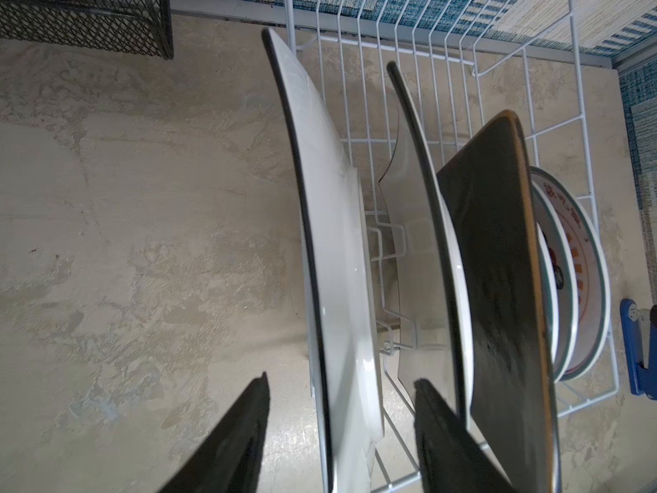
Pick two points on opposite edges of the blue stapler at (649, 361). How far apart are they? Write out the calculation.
Actual size ~ 13.8 cm
Endpoints: (649, 310), (649, 397)
Size in pixels = 397 - 310 = 87 px
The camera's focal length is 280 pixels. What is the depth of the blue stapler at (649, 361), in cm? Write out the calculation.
Depth = focal length * actual size / size in pixels = 280 * 13.8 / 87 = 44.4 cm
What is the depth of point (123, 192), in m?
0.261
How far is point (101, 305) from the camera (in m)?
0.249
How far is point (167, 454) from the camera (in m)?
0.257
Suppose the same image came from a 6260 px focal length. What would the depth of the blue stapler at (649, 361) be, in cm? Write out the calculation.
Depth = focal length * actual size / size in pixels = 6260 * 13.8 / 87 = 993.0 cm
